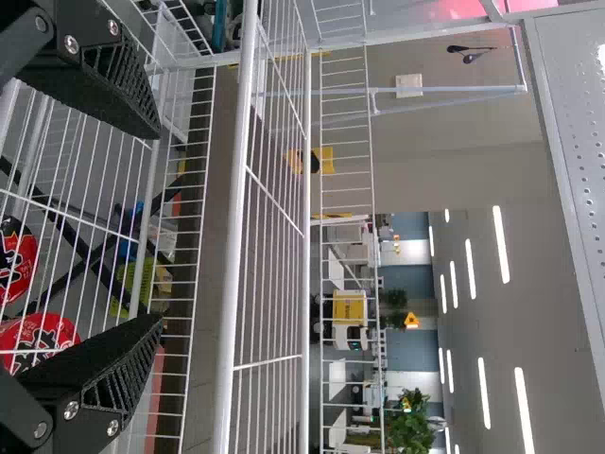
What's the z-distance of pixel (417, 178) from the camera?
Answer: 1.85 m
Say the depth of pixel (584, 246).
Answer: 0.46 m
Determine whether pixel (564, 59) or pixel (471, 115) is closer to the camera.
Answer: Pixel (564, 59)
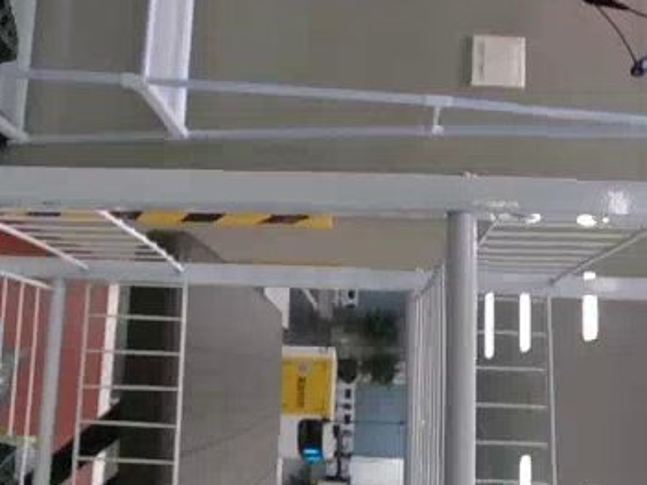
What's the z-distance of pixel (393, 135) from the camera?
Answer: 1.48 m
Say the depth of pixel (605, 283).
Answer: 0.53 m
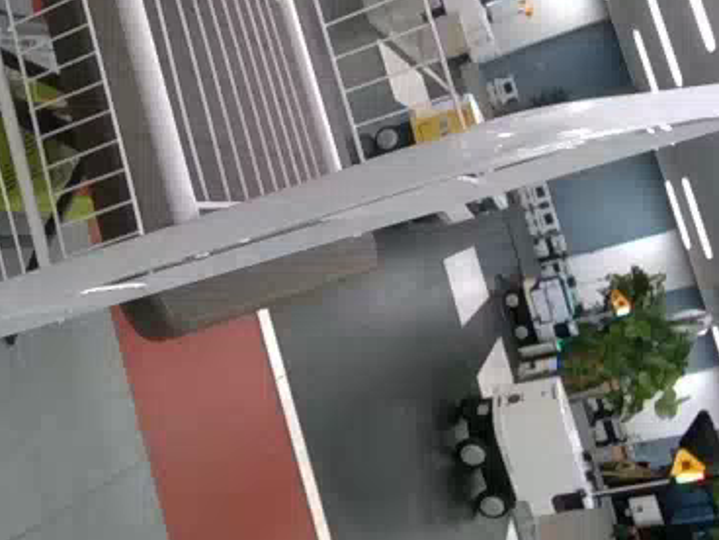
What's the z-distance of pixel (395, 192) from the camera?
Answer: 0.30 m
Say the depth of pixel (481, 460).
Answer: 4.83 m
